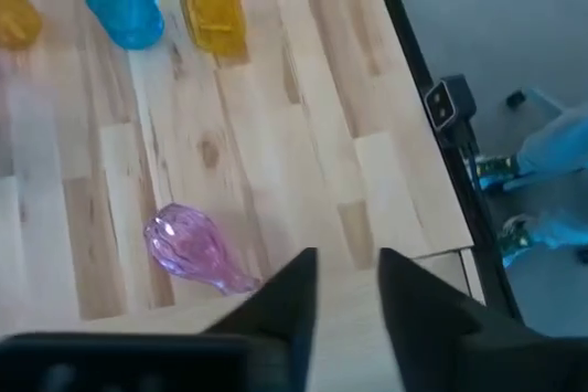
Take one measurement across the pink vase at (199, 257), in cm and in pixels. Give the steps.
Real size ~ 4.8 cm
Endpoints: (181, 276), (220, 237)
Apparent size = sqrt((220 - 181)**2 + (276 - 237)**2) = 55 px
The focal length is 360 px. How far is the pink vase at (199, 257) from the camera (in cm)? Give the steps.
Distance = focal length * real size / apparent size = 360 * 4.8 / 55 = 31.4 cm
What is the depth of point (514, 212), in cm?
124.1
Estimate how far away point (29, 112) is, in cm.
38.1
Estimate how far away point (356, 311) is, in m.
0.22
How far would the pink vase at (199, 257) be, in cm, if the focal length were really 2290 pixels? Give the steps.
Distance = focal length * real size / apparent size = 2290 * 4.8 / 55 = 199.9 cm
